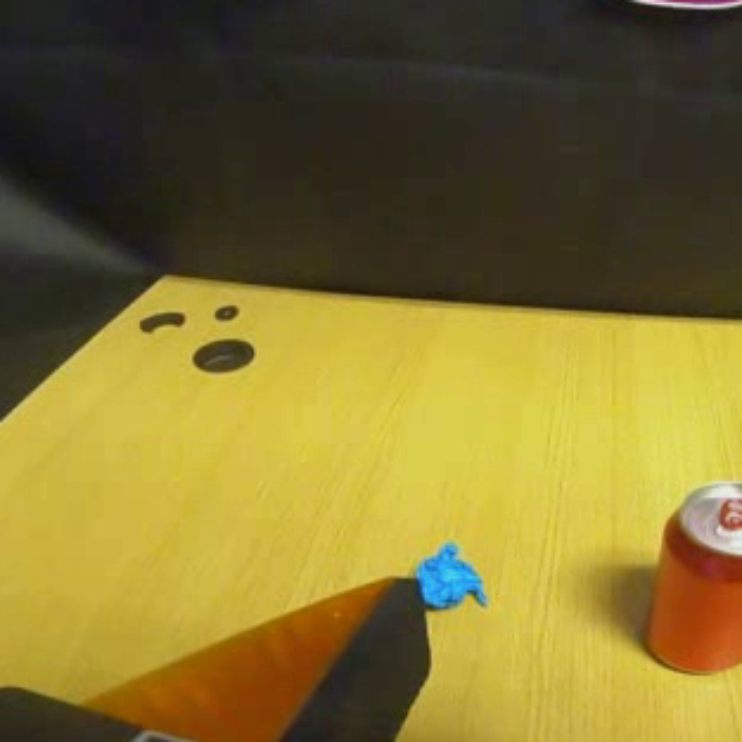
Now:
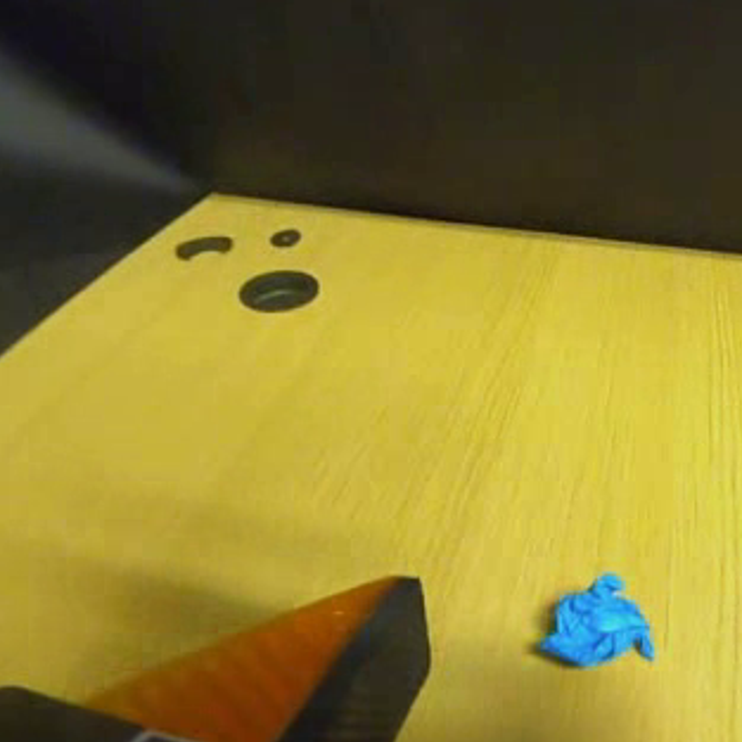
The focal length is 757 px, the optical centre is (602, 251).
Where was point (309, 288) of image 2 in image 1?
[247, 353]
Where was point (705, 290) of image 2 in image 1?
[553, 343]
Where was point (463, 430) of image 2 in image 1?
[360, 455]
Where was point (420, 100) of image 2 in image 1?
[322, 204]
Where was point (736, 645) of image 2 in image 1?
[545, 598]
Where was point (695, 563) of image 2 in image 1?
[521, 543]
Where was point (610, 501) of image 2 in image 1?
[463, 501]
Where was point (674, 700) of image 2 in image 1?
[498, 633]
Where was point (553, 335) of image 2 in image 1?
[430, 383]
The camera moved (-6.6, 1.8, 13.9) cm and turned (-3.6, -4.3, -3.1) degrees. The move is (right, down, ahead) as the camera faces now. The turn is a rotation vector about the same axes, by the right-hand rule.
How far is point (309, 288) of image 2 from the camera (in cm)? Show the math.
Same point in image 1: (247, 353)
Lens distortion: too large to triangulate
Depth by eye: about 46.8 cm
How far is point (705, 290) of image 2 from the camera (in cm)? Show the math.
Same point in image 1: (553, 343)
Lens distortion: too large to triangulate
Depth by eye: about 51.4 cm
